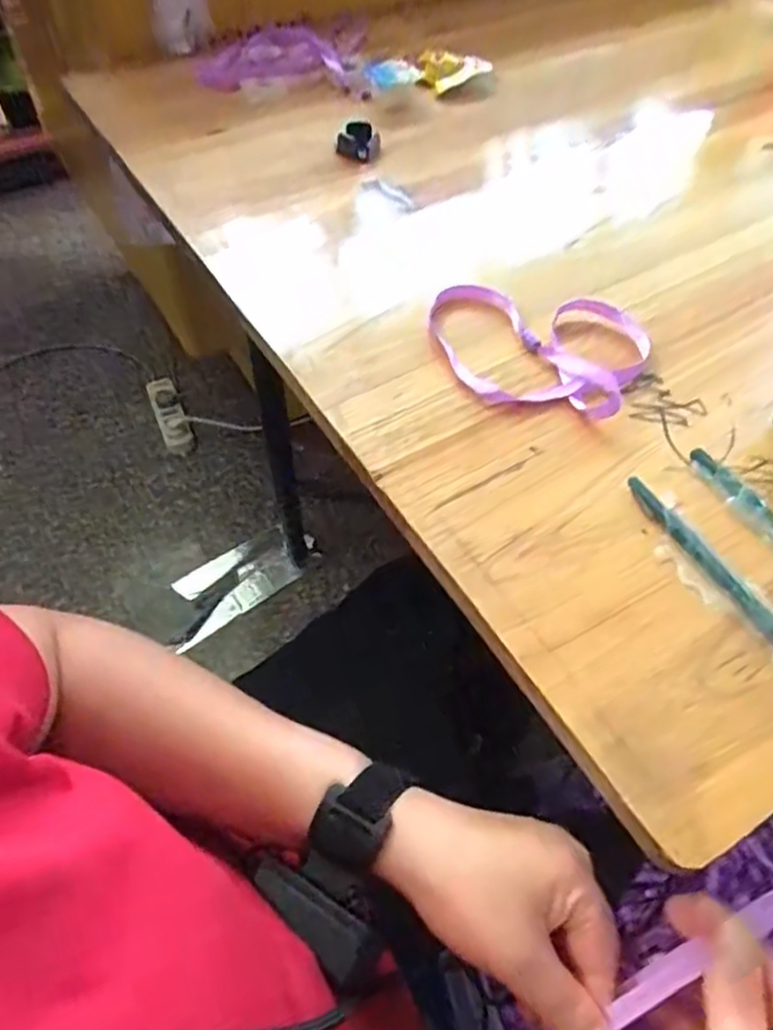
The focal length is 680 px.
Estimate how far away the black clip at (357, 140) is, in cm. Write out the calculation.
Opposite edges: (335, 142), (380, 142)
True size ≈ 3.9 cm
Apparent size = 380 - 335 = 45 px
Depth = focal length × true size / apparent size = 680 × 3.9 / 45 = 58.9 cm
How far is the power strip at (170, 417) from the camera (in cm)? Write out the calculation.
Opposite edges: (158, 379), (186, 455)
True size ≈ 16.1 cm
Apparent size = √((186 - 158)² + (455 - 379)²) = 81 px
Depth = focal length × true size / apparent size = 680 × 16.1 / 81 = 135.2 cm
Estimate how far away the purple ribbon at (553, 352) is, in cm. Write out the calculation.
Opposite edges: (428, 331), (647, 363)
True size ≈ 14.3 cm
Apparent size = √((647 - 428)² + (363 - 331)²) = 221 px
Depth = focal length × true size / apparent size = 680 × 14.3 / 221 = 44.0 cm
